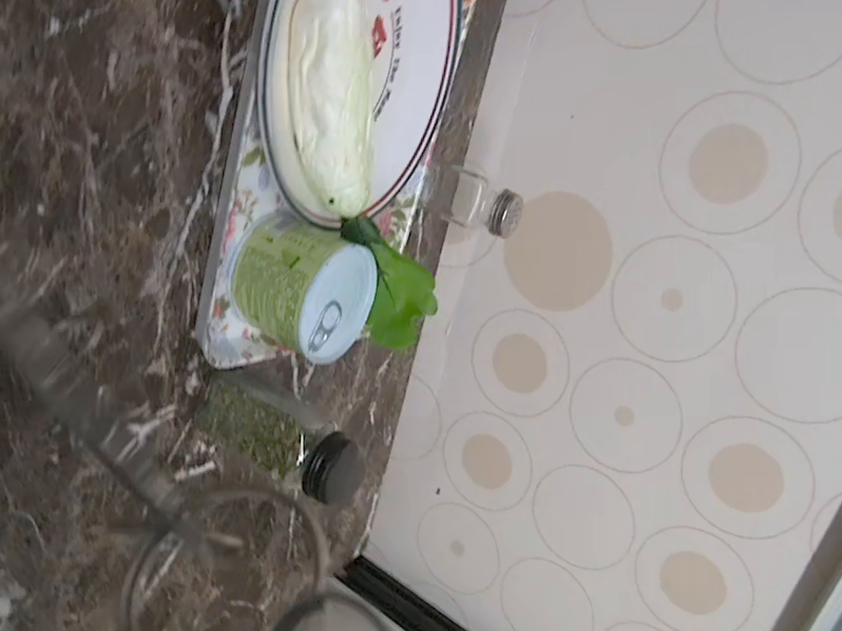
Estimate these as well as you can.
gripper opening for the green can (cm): 9.1
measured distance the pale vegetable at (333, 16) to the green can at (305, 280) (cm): 13.2
